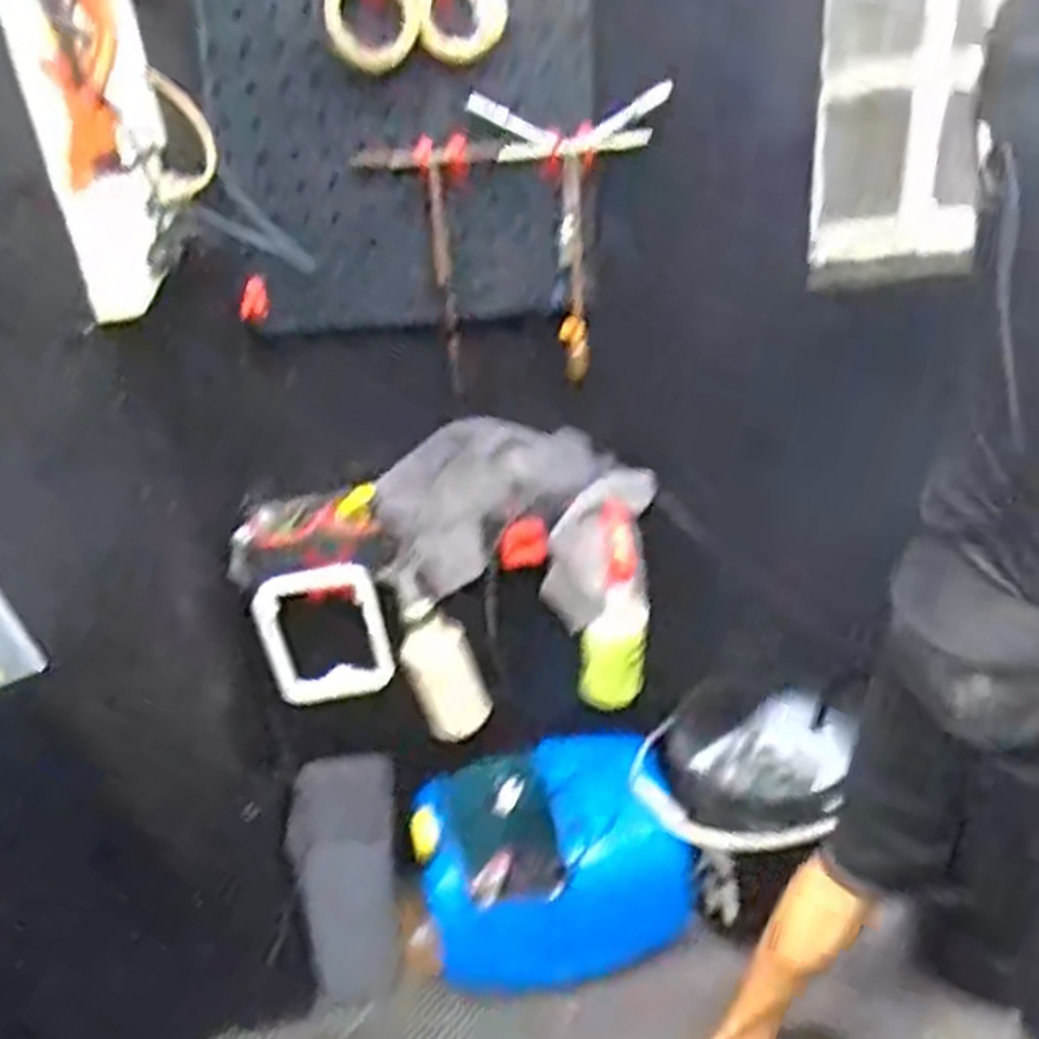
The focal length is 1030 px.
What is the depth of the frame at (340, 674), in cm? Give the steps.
Edges: (309, 568), (341, 700)
Real size ~ 19.6 cm
Size in the image = sqrt((341 - 309)**2 + (700 - 568)**2) = 136 px
Distance from the camera = focal length * real size / size in the image = 1030 * 19.6 / 136 = 148.4 cm
